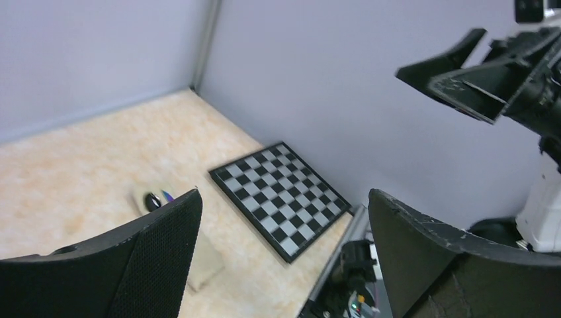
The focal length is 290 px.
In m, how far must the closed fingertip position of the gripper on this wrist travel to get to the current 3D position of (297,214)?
0.63

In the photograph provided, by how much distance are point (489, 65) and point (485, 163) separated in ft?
1.72

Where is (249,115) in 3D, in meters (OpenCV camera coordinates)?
(-0.128, -0.153, 1.010)

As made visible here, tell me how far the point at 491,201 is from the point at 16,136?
1151 millimetres

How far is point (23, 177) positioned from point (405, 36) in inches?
34.84

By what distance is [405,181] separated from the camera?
2.716 ft

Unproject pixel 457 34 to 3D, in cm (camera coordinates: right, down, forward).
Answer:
(38.2, -27.5, 62.7)

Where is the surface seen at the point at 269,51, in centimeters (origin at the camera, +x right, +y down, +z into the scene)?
(-4.8, -32.7, 86.7)

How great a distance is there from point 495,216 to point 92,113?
110.6cm

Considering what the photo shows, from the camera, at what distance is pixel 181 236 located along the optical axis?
11.8 cm

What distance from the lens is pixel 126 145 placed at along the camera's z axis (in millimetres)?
730

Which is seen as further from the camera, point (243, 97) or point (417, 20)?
point (243, 97)

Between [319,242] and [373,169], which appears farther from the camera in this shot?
[373,169]

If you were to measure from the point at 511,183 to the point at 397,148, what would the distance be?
280 millimetres

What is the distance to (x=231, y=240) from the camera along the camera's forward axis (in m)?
0.66

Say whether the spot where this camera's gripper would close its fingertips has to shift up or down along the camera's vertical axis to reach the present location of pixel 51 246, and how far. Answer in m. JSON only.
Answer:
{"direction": "down", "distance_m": 0.138}

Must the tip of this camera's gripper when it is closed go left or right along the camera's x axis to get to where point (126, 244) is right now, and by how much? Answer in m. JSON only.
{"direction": "left", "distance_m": 0.045}

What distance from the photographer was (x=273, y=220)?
2.367 ft

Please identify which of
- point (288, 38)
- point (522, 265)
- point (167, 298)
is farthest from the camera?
point (288, 38)

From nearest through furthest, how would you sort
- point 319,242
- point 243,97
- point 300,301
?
point 300,301, point 319,242, point 243,97

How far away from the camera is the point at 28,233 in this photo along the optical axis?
1.662 feet

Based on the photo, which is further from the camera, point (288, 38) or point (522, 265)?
point (288, 38)

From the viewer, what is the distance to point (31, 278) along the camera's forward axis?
50 millimetres

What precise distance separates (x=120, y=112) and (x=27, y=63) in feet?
0.80

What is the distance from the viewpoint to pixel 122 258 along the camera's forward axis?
77mm

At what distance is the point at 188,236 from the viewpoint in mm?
127

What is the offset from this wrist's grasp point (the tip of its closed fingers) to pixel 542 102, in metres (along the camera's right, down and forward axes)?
(0.296, -0.084, 0.175)
